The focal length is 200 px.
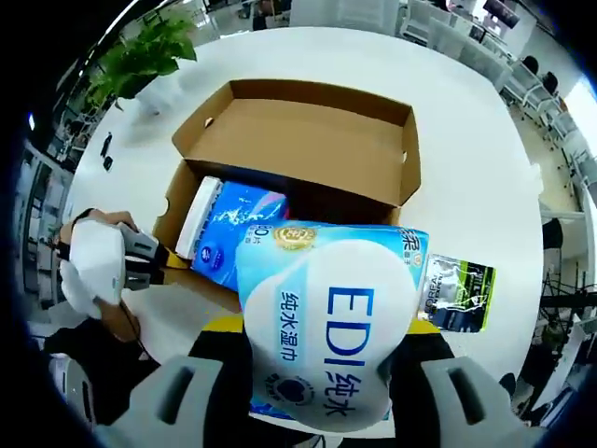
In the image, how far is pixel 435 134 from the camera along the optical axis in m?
0.307

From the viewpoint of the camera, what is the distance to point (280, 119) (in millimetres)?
245

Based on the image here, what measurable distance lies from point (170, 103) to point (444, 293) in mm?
846

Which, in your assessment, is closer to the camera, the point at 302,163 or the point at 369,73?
the point at 302,163

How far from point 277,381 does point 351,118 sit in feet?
0.971

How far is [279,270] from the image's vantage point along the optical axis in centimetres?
7.3

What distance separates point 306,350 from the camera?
0.227ft

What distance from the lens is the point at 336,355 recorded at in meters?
0.067

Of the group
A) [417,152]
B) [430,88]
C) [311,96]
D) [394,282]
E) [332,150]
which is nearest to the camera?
[394,282]

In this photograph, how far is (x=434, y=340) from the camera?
0.067m

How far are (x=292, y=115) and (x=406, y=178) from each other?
0.178 meters

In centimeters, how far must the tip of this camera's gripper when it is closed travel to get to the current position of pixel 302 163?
15.1

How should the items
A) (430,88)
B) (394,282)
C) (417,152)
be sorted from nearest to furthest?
(394,282)
(417,152)
(430,88)

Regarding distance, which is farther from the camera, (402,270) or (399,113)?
(399,113)

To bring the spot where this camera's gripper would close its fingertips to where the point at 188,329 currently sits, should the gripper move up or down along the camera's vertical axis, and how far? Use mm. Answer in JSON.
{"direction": "down", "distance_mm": 121}

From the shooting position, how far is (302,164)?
208 millimetres

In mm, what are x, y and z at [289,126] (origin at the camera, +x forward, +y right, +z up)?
(237, -29, 135)

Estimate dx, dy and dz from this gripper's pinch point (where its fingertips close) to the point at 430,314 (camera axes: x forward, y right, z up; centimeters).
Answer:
(10.5, 16.5, -7.3)

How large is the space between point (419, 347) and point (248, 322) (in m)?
0.075

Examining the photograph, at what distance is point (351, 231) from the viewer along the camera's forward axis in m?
0.073

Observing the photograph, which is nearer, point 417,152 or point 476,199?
point 417,152

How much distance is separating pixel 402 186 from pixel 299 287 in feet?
0.560

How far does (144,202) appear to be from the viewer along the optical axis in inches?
12.84

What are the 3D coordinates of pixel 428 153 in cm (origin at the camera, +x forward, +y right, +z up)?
(29.8, 21.6, 13.7)

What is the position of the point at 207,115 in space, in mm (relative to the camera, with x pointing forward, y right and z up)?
(240, -164, 177)

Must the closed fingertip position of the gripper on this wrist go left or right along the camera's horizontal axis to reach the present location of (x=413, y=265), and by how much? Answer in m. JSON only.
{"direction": "right", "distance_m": 0.028}

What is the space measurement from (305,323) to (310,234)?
3.5cm
